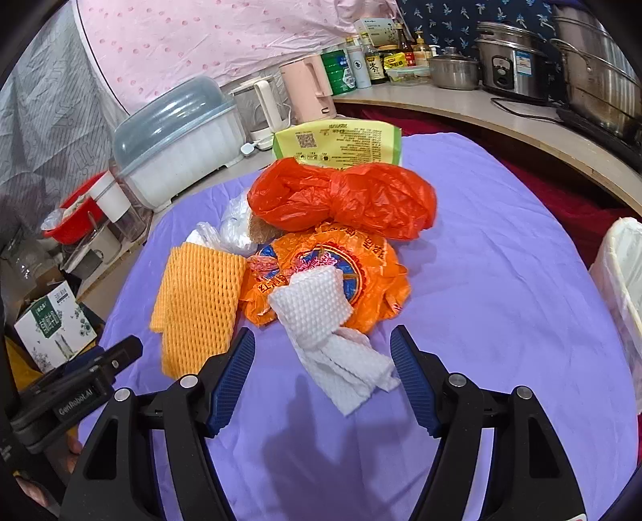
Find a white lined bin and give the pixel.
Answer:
[618,281]

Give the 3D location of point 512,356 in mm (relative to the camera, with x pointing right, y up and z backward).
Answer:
(144, -66, -138)

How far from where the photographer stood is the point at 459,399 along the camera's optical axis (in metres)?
0.062

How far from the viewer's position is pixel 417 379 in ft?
0.264

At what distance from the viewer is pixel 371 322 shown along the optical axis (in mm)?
171

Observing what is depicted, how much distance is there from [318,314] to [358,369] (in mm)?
43

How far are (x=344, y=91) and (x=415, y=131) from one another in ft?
1.281

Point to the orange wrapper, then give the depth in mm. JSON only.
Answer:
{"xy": [373, 277], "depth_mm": 196}

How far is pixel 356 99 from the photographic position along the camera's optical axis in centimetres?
64.9

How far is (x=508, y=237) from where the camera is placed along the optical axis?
0.684 feet

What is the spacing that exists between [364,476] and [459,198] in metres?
0.303

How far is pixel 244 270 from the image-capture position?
0.229 m

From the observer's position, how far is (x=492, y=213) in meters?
0.236

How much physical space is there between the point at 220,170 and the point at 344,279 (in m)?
0.636

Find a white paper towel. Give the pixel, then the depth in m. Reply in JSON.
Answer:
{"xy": [321, 313], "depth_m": 0.155}

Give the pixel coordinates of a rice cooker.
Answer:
(510, 64)

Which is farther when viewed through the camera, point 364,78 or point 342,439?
point 364,78

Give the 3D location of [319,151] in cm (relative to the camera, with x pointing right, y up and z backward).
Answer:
(-0.4, 13.3, -25.7)

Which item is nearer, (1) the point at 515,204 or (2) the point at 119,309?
(1) the point at 515,204

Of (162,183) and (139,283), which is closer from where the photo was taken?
(139,283)

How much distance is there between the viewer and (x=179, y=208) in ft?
1.545
